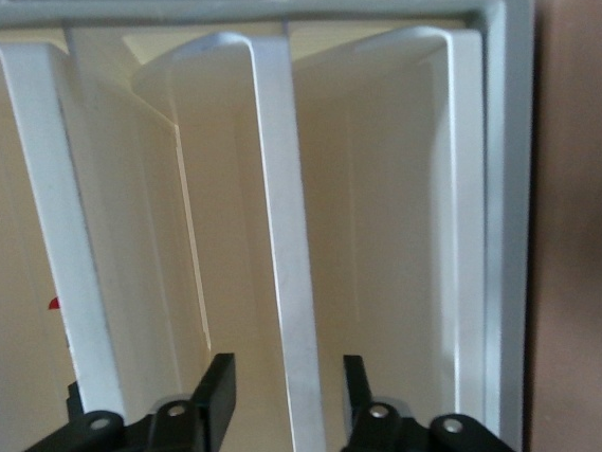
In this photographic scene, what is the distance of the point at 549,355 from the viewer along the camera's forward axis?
148mm

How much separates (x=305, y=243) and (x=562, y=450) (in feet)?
0.40

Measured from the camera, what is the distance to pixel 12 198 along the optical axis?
20.9cm

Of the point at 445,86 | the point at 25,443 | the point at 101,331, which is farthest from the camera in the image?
the point at 25,443

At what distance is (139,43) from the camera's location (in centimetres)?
14.0

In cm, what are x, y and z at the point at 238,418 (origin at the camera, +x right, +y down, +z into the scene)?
(-5.9, 18.4, 38.7)

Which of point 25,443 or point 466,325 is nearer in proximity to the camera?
point 466,325

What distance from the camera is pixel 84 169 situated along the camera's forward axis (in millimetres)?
124

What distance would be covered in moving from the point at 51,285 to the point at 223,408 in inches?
5.55

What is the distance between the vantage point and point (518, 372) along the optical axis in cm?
15.8

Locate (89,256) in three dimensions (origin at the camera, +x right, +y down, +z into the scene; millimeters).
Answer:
(-62, 9, 121)

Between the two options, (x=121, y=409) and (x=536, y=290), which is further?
(x=536, y=290)

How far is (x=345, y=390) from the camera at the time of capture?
13.9 centimetres

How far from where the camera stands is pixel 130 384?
0.14 meters

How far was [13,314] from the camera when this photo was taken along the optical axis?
19.9 centimetres

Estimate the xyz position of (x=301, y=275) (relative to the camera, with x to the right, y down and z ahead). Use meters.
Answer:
(0.000, 0.016, 0.135)

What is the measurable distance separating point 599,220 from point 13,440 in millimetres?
252

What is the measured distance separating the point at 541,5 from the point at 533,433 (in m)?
0.16

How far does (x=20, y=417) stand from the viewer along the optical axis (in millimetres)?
192

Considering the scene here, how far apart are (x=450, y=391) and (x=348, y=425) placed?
61 mm

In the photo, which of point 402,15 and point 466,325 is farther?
point 466,325

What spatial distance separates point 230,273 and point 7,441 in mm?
304

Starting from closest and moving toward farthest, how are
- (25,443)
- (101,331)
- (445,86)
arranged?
(101,331), (445,86), (25,443)
